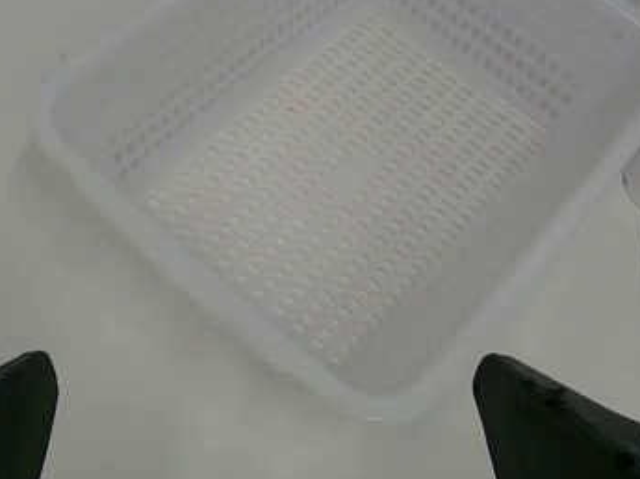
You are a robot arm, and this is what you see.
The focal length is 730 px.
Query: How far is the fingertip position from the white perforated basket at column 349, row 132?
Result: Looks like 395 mm.
